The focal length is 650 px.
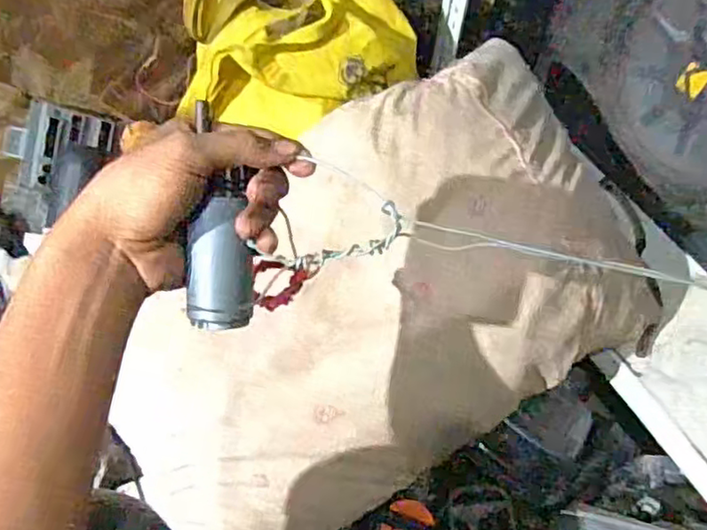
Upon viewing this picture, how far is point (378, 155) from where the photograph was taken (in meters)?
0.608

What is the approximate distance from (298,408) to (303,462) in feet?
0.164

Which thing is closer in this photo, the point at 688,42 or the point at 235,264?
the point at 235,264

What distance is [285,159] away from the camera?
0.349m

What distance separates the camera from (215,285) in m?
0.352

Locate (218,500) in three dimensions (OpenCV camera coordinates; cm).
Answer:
(-12.5, 21.9, 58.9)

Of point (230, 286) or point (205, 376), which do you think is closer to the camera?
point (230, 286)

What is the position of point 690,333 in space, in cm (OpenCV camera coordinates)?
(38.8, 8.0, 75.2)

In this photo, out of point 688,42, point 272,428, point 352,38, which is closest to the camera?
point 272,428

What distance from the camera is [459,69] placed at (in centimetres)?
68.3

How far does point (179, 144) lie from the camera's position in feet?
1.058

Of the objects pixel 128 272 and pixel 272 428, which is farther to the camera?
pixel 272 428

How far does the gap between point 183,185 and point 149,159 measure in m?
0.020

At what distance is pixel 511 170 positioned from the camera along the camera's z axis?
617 millimetres

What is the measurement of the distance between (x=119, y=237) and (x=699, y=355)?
2.161ft

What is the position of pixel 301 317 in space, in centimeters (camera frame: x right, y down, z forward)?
(-4.7, 4.8, 58.3)

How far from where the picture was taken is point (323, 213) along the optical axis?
0.583 meters

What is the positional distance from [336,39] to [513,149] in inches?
8.06

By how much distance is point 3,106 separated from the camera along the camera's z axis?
2.668 feet

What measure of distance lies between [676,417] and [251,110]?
552mm

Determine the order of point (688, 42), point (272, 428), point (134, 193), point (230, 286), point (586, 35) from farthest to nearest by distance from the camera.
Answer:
point (586, 35), point (688, 42), point (272, 428), point (230, 286), point (134, 193)

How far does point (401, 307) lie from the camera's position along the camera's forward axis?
571 millimetres

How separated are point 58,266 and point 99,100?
24.03 inches
